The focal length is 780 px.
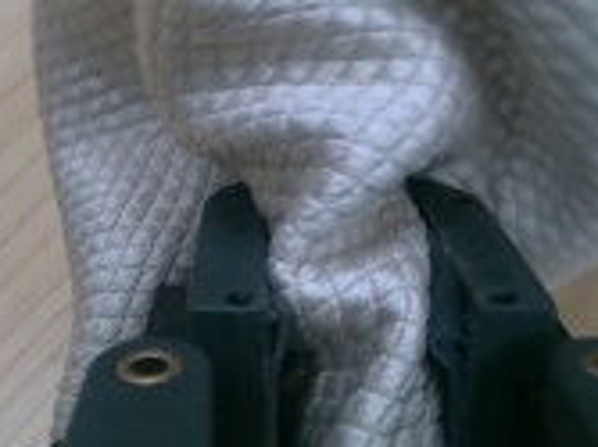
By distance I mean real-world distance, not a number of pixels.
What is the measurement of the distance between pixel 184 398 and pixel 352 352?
0.078 ft

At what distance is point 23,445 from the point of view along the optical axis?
146 millimetres

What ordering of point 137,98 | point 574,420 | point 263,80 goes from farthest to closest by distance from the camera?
point 137,98 > point 263,80 > point 574,420

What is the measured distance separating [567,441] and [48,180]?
13.7 centimetres

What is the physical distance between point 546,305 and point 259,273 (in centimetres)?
2.9

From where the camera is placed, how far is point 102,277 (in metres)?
0.119

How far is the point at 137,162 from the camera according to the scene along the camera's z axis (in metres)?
0.124

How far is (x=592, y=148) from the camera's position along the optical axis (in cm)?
9.5

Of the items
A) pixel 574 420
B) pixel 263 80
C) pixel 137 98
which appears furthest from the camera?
pixel 137 98

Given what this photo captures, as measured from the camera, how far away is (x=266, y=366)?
0.078 m

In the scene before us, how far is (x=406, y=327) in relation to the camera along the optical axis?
8.3 cm

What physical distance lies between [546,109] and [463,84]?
1.0cm

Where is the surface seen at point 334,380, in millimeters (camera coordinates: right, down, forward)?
(4, 17, 86)

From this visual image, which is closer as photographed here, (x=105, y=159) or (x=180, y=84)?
(x=180, y=84)

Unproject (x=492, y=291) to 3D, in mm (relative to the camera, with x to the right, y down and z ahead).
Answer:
(19, 7, 80)

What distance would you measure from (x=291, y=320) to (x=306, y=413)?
0.011 meters

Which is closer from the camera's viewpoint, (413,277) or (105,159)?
(413,277)

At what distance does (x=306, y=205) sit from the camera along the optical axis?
0.090 meters

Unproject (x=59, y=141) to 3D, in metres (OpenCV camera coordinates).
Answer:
(-0.041, -0.014, 0.131)

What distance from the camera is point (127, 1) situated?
0.103 m

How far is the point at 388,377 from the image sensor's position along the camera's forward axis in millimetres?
82

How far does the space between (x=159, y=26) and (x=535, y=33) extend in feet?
0.146

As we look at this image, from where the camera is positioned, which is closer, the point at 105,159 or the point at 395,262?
the point at 395,262
